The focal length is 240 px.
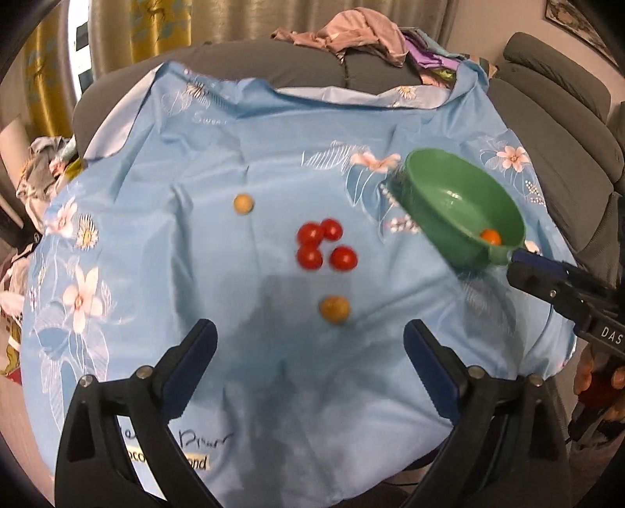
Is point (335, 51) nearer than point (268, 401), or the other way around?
point (268, 401)

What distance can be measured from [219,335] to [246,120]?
0.492 metres

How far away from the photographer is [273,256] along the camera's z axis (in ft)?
0.880

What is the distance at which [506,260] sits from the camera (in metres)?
0.208

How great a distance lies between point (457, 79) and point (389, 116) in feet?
0.947

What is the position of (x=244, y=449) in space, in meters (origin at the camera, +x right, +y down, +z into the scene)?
(-0.052, 0.148, 0.132)

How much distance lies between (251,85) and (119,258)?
17.89 inches

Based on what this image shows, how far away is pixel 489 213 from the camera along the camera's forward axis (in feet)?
1.071

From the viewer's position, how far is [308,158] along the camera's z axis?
13.69 inches

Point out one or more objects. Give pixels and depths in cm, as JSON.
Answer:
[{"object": "small tan fruit", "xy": [243, 203], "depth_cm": 29.2}]

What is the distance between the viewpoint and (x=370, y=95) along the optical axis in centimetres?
52.8

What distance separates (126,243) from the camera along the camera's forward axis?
0.242 m

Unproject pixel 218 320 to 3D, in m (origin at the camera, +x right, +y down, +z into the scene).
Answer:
(-0.092, 0.063, 0.213)

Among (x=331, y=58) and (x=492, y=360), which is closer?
(x=492, y=360)

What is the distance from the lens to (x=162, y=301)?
0.195 metres

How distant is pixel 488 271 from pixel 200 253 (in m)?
0.391

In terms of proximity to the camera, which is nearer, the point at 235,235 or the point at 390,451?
the point at 390,451

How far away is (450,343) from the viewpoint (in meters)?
0.211
